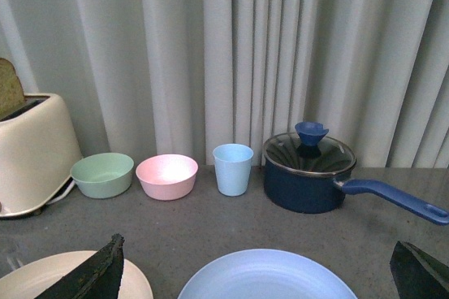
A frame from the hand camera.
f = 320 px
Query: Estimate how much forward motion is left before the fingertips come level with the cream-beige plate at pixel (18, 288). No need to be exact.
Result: About 0.20m.
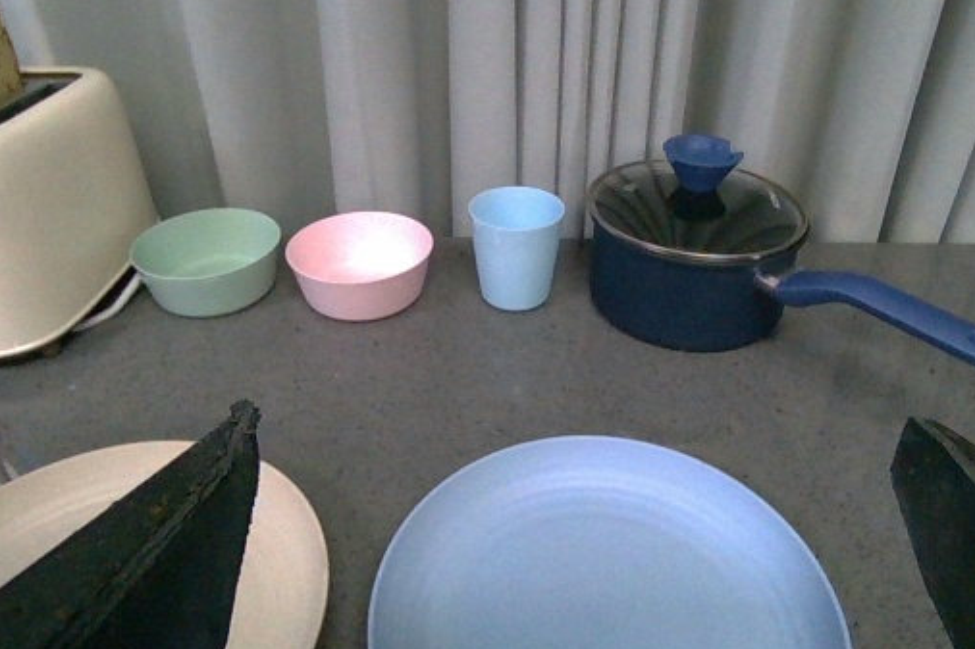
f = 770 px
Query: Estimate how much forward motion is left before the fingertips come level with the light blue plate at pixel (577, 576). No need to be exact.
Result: About 0.19m.
